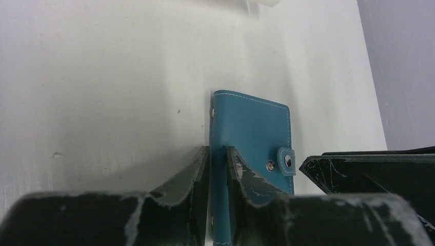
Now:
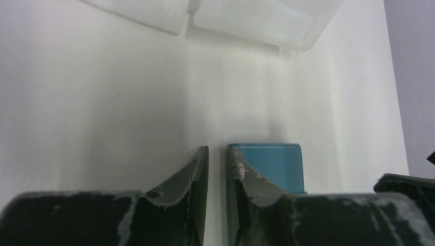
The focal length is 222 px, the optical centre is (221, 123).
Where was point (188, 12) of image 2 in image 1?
out of view
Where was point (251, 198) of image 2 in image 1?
on the gripper
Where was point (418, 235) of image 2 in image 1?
on the gripper
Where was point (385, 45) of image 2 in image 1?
[353, 9]
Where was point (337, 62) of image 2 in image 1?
[308, 23]
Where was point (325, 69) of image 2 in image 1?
[296, 30]
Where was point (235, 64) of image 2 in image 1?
[201, 21]
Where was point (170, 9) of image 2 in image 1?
out of view
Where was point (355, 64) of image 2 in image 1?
[326, 26]
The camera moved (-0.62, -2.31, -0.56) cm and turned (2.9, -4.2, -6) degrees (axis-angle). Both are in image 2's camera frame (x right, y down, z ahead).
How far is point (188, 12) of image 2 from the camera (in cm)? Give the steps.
Same point in image 1: out of view, so can't triangulate
Estimated depth ≈ 15.9 cm
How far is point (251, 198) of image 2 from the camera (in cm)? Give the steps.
Same point in image 1: it moves with the camera, so can't triangulate
Estimated depth ≈ 6.5 cm
